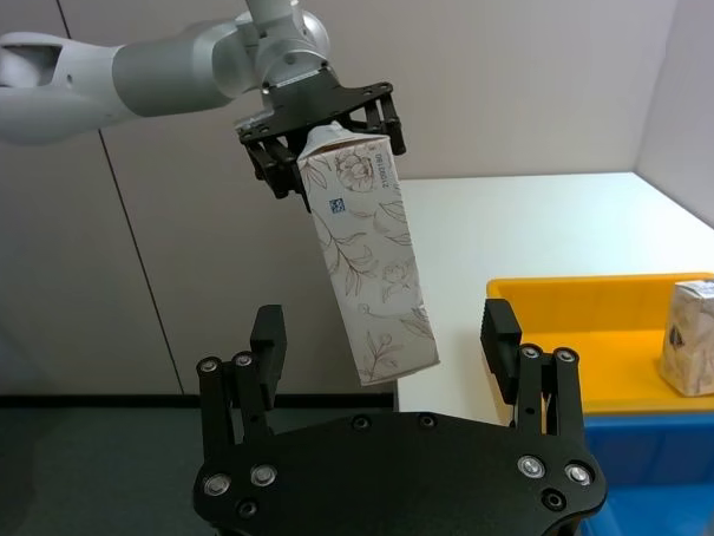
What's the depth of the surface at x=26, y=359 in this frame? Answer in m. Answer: 1.227 metres or so.
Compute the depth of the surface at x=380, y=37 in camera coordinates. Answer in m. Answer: 0.785 metres.
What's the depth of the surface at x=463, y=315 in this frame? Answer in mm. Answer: I'd estimate 550 millimetres.
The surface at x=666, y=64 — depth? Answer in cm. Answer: 74.3 centimetres, roughly.
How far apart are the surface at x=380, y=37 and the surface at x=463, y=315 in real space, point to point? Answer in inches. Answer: Straight line: 20.3 inches.
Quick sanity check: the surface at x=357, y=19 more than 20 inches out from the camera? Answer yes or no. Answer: Yes.
